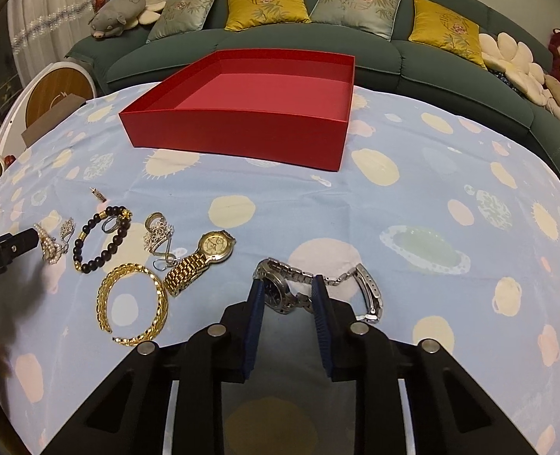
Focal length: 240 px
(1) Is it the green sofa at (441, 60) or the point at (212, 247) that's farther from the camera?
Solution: green sofa at (441, 60)
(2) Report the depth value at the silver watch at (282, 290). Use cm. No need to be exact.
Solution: 13
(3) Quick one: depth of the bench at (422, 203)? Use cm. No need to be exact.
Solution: 17
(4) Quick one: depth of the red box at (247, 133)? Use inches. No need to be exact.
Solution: 7
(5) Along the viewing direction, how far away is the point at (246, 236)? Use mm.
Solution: 161
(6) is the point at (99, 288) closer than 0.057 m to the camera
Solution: No
